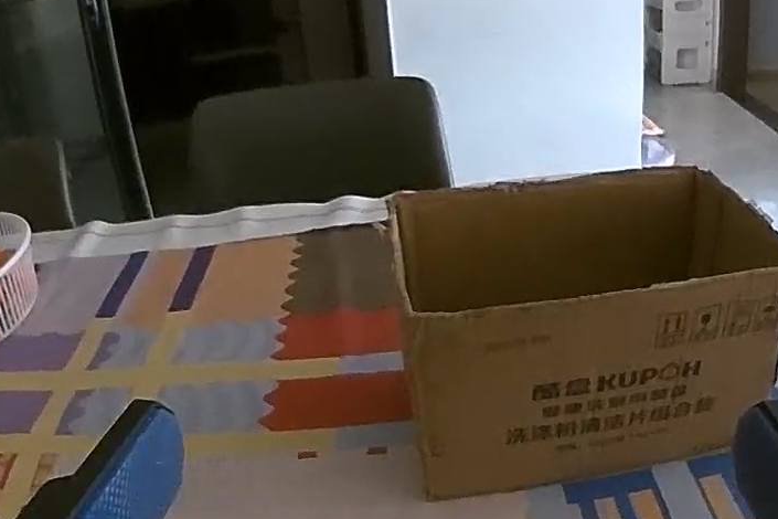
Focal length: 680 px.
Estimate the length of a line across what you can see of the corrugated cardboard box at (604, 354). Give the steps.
Physical span: about 20.5 cm
Edges: (586, 175), (617, 473)
Span in the image = sqrt((617 - 586)^2 + (473 - 175)^2) = 300 px
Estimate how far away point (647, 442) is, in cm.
39.9
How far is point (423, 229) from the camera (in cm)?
47.2
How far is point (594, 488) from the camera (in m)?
0.404
